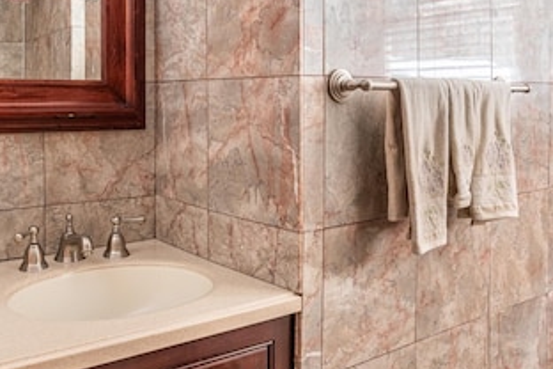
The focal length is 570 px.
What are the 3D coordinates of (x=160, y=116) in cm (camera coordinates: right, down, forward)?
(-34, -20, 160)

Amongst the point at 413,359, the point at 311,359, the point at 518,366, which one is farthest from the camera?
the point at 518,366

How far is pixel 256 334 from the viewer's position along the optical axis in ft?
3.92

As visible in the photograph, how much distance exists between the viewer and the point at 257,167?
1.30 meters

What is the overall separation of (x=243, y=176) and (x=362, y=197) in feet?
0.89

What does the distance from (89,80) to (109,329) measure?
2.44 ft

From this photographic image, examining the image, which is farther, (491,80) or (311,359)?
(491,80)

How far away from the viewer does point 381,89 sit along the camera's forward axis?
1244 mm

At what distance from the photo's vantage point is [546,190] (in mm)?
1913

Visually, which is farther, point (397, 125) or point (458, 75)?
point (458, 75)

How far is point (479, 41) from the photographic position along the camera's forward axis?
63.7 inches

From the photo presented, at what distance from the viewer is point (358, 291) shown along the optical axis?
136 centimetres

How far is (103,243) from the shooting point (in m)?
1.56

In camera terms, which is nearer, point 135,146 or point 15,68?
point 15,68

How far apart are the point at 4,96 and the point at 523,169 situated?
4.88 feet

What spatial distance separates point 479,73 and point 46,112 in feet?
3.83

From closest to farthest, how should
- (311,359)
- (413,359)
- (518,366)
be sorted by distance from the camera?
(311,359), (413,359), (518,366)

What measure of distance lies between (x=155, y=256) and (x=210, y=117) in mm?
397

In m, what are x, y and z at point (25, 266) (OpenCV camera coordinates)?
(-0.61, 0.20, 1.33)

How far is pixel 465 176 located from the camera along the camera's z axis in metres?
1.43

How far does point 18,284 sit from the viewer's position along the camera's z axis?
1.25 m

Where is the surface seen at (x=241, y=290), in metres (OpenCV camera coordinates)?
(-0.08, 0.22, 1.26)

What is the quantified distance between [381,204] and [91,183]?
0.76m
